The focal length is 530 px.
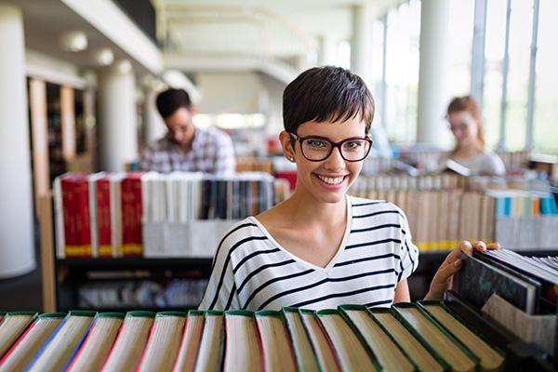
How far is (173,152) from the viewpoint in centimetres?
359

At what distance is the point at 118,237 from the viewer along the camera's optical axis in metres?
2.80

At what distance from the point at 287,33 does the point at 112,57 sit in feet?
32.1

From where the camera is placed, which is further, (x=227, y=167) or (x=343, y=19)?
(x=343, y=19)

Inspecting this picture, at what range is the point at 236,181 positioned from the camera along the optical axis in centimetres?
280

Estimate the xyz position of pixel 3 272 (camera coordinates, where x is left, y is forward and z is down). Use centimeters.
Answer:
(263, 510, 82)

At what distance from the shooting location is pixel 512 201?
2816 mm

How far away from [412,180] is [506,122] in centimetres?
567

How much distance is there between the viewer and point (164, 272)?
3.12 m

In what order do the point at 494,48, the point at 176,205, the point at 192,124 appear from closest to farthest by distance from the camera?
the point at 176,205, the point at 192,124, the point at 494,48

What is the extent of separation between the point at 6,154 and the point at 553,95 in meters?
6.20

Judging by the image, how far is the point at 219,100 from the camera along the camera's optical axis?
830 inches

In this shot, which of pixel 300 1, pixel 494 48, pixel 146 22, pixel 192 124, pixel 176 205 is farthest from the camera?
pixel 300 1

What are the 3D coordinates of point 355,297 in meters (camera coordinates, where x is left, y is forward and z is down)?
(-0.17, 1.15, 0.24)

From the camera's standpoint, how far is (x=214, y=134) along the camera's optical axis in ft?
11.8

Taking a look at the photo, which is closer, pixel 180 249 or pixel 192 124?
pixel 180 249

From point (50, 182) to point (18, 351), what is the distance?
31.6 feet

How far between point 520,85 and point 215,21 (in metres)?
9.44

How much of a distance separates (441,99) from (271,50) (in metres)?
12.6

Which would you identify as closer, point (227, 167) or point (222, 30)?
point (227, 167)

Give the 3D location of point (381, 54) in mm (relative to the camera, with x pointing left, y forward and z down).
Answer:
(-2657, 13820, -3402)

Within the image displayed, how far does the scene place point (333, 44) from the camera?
60.3 feet

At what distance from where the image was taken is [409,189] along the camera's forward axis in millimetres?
3008
